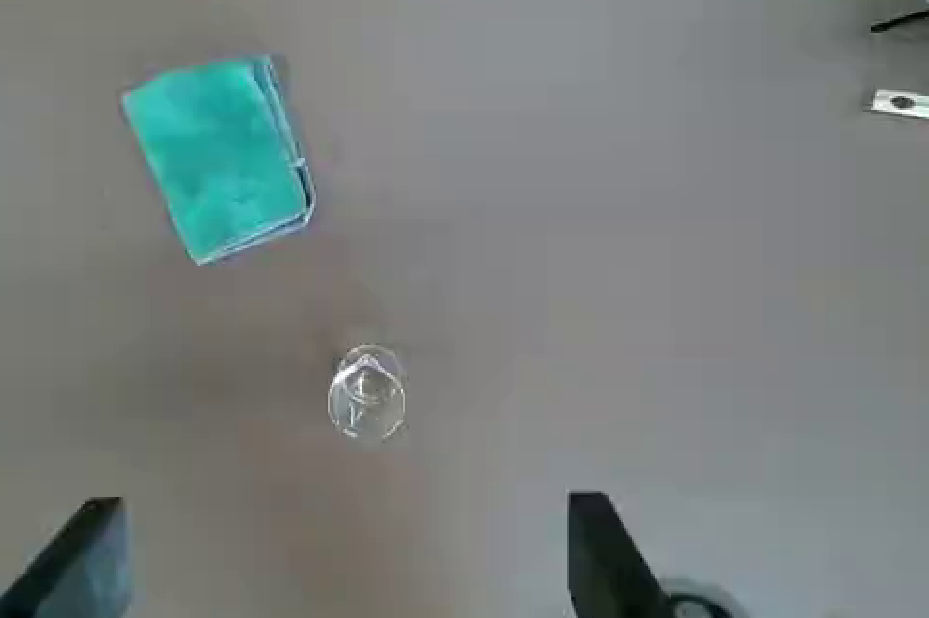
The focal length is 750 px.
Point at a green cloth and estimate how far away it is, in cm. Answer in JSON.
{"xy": [211, 128], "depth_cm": 58.4}
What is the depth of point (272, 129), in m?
0.590
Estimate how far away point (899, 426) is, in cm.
63.6
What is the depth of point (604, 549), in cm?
11.8
